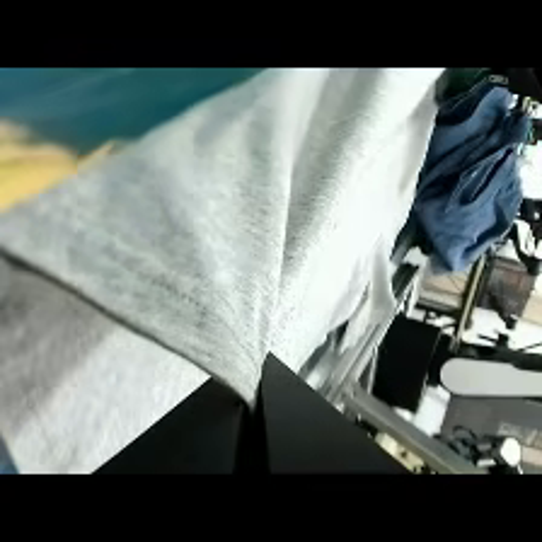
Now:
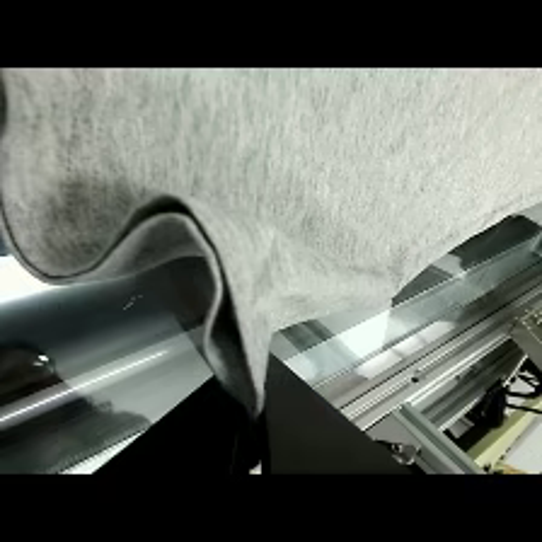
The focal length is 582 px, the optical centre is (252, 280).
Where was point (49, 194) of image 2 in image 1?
out of view
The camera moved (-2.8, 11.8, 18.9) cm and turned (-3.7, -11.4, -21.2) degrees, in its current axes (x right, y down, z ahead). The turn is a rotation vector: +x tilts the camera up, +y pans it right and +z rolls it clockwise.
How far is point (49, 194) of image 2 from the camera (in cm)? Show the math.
Match in image 1: out of view, so can't triangulate
Depth by eye ~ 12.4 cm
